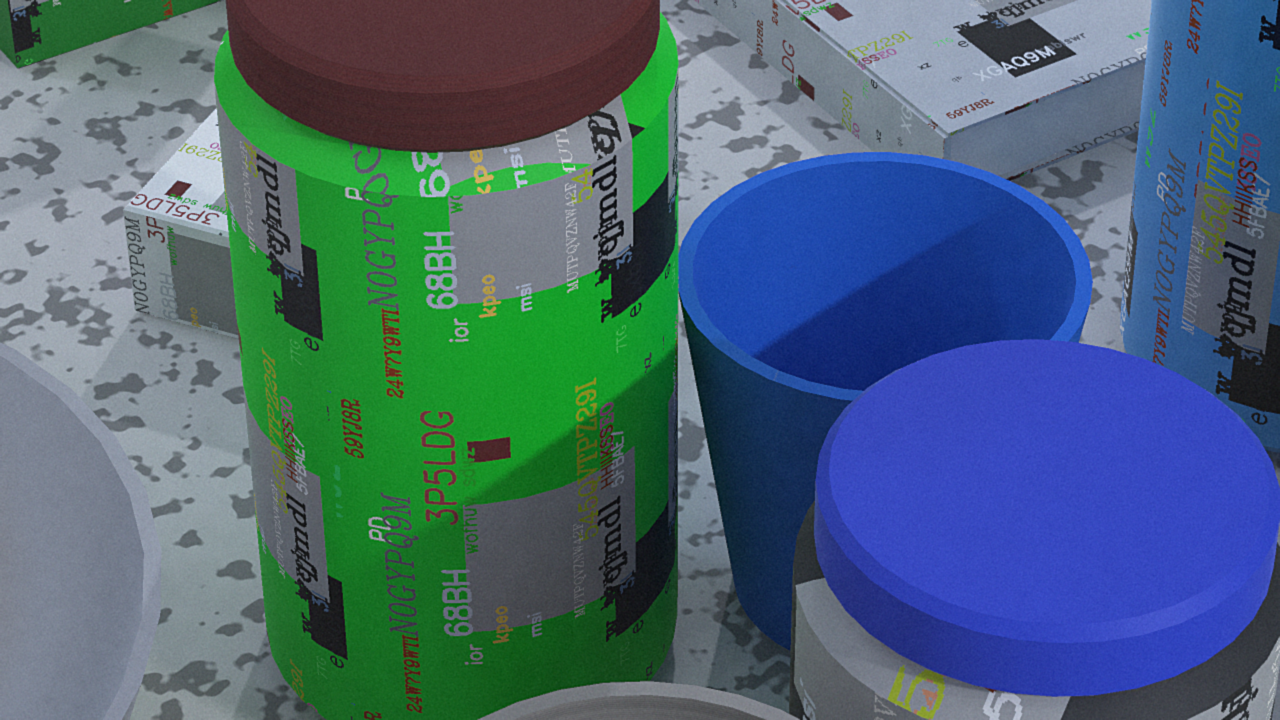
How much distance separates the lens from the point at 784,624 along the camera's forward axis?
680mm

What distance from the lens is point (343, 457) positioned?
61.6 cm

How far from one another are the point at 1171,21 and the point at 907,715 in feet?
0.637

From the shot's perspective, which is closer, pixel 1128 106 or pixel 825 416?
pixel 825 416

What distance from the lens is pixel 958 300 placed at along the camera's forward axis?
0.691 metres

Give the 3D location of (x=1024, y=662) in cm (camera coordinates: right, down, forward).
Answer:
(5.8, 4.5, 53.7)

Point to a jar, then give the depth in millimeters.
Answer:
[1037, 546], 547 millimeters

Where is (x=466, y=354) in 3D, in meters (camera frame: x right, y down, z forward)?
(-0.029, -0.001, 0.597)

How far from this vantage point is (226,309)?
756mm

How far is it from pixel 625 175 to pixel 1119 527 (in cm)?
10.3

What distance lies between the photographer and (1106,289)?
2.537 feet

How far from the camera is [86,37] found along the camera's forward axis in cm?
84.7

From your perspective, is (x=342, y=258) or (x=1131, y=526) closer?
(x=1131, y=526)

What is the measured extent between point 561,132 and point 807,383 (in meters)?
0.076

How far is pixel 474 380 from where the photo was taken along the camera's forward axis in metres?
0.600

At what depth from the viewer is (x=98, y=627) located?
2.075 ft

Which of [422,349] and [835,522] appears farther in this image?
[422,349]

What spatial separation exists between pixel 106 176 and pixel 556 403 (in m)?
0.231
